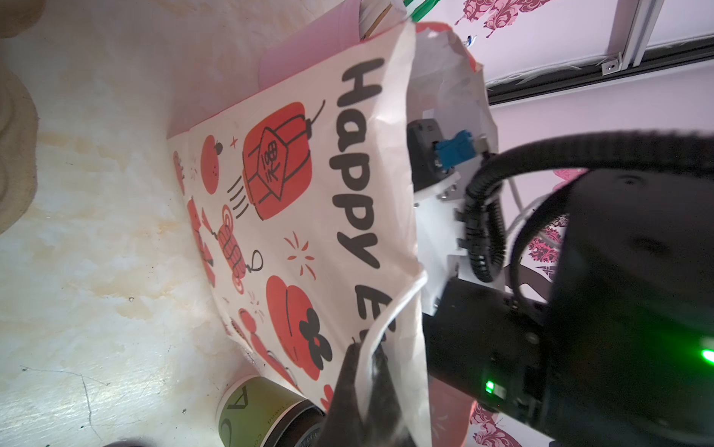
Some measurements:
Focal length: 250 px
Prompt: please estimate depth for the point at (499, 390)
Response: Approximately 11.8 cm.

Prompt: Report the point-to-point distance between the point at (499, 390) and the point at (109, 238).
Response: Approximately 29.8 cm.

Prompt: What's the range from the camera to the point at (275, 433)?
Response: Approximately 23.4 cm.

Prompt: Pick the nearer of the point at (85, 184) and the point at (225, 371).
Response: The point at (85, 184).

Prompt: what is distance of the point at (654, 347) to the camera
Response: Approximately 6.7 cm.

